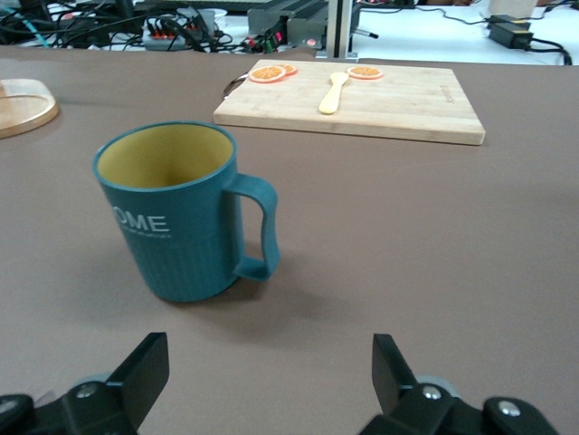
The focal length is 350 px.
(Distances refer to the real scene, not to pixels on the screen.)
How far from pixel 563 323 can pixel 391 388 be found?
0.18 meters

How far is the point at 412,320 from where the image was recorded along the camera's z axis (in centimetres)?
23.0

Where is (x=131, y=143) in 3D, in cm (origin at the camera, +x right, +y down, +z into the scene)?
(-10.6, -5.1, 22.9)

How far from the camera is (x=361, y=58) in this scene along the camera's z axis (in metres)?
0.68

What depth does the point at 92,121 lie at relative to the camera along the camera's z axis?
1.543ft

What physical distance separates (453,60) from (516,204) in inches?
19.85

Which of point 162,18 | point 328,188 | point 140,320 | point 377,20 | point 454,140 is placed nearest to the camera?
point 140,320

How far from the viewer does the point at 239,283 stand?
0.26 meters

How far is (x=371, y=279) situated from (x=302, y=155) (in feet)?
0.61

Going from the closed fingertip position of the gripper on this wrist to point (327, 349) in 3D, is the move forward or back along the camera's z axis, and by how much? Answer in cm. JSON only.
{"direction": "forward", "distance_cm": 5.1}

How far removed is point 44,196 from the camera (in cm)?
34.0

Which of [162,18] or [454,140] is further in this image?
[162,18]

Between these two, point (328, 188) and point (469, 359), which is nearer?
point (469, 359)

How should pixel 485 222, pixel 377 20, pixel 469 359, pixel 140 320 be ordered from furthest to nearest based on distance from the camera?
pixel 377 20 > pixel 485 222 > pixel 140 320 > pixel 469 359

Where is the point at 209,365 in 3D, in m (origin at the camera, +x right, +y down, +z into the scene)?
(-0.049, 0.086, 0.208)

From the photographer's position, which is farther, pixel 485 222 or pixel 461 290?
pixel 485 222

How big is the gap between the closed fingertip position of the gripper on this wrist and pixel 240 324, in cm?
7.0

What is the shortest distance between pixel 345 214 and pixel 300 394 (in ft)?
0.54

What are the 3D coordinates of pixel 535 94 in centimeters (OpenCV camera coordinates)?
(37.4, -19.5, 53.6)

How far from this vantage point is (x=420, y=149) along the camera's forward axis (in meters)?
0.40

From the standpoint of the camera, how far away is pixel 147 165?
24.2 centimetres

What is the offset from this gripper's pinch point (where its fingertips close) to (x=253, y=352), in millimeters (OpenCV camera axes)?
(-13, 18, 50)

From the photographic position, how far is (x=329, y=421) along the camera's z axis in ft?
0.60

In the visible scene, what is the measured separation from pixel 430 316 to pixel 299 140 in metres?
0.26

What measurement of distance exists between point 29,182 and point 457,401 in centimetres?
42.0

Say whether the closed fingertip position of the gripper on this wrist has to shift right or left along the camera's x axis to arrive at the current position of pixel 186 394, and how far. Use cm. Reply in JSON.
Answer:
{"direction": "left", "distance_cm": 4.9}

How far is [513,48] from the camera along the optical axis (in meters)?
0.77
